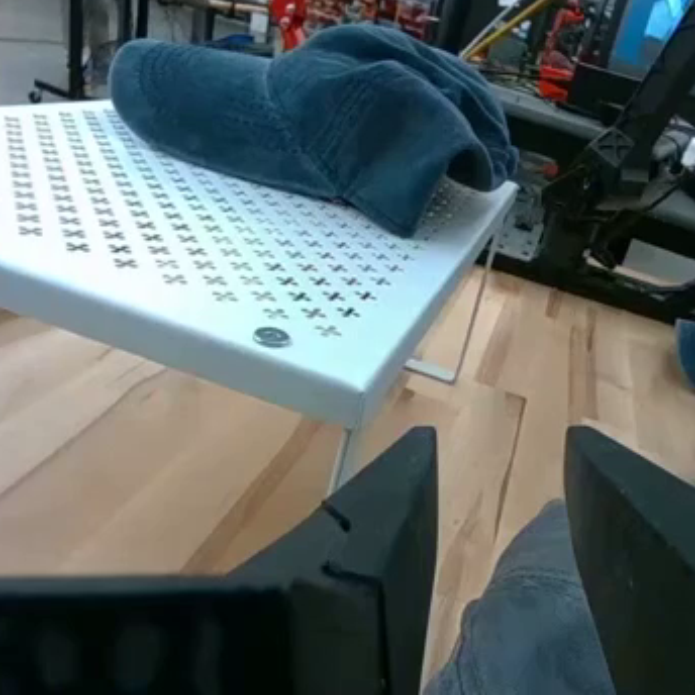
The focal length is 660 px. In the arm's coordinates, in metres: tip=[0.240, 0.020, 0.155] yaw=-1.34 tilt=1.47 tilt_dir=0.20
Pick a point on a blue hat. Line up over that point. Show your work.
Blue hat: pixel (354, 118)
Where the gripper would land: below the image
Error right in the image: about -0.055 m
Error up in the image: about 0.218 m
Image right, in the arm's axes = (cos(yaw), sin(yaw)) = (cos(-1.34), sin(-1.34)) = (0.229, -0.973)
Image up, in the arm's axes = (-sin(yaw), cos(yaw)) = (0.973, 0.229)
Move = error right * image right + error up * image up = -0.055 * (0.229, -0.973) + 0.218 * (0.973, 0.229) = (0.200, 0.103) m
New position = tip + move = (0.240, 0.020) + (0.200, 0.103) = (0.440, 0.123) m
Distance to move = sqrt(0.200^2 + 0.103^2) = 0.225 m
Lined up before the move (within 0.02 m)? 0.225 >= 0.02, so no
